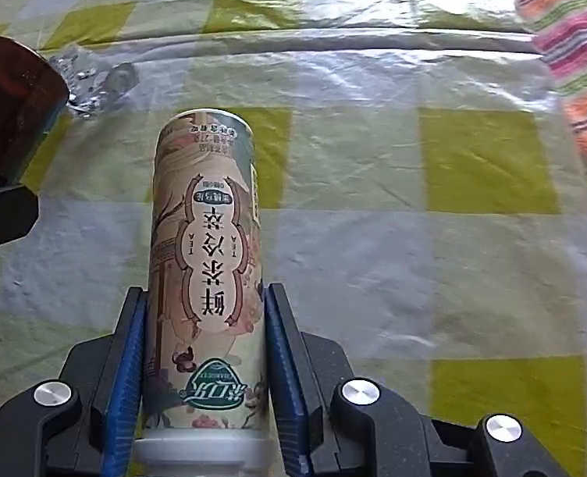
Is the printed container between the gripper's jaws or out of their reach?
The printed container is between the gripper's jaws.

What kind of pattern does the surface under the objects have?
The surface has a checked pattern of yellow-green and whitish or grey patches.

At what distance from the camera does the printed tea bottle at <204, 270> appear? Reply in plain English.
Approximately 10.8 cm.

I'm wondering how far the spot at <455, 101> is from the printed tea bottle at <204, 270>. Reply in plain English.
I'd say 15.2 cm.

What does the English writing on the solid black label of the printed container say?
The printed container doesn't have a solid black label; its main label is pale with dark Chinese characters.

